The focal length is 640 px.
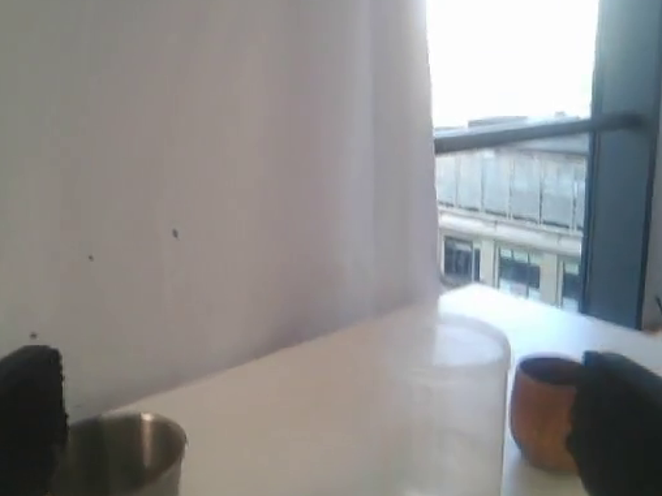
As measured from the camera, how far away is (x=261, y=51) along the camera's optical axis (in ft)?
2.207

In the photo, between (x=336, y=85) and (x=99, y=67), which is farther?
(x=336, y=85)

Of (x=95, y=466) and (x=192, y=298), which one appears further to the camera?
(x=192, y=298)

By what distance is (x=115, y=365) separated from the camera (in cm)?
64.6

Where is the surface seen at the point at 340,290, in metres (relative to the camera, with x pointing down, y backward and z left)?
(0.056, -0.847, -0.013)

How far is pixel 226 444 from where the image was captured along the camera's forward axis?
611 millimetres

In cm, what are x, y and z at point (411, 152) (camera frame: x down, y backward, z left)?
(-13.1, -87.7, -11.0)

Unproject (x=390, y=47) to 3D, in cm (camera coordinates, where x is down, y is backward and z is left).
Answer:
(-25.4, -80.4, -7.5)

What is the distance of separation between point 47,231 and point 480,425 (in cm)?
39.8

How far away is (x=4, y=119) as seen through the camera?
0.522 m

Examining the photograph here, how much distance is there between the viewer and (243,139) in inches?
26.90

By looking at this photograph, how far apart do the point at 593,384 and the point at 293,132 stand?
645 millimetres

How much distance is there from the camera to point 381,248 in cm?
88.1

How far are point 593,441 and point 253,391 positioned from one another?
632 millimetres

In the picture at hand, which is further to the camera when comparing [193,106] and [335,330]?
[335,330]

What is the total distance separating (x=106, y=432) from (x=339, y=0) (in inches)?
21.17

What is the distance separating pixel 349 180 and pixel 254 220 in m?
0.151

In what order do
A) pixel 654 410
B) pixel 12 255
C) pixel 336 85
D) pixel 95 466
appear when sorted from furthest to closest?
1. pixel 336 85
2. pixel 12 255
3. pixel 95 466
4. pixel 654 410

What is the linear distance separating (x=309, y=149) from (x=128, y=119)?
229mm

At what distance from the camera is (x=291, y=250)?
2.522ft

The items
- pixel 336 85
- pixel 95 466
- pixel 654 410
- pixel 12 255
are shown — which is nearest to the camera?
pixel 654 410

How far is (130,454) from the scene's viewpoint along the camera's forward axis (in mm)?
413

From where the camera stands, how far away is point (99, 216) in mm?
597
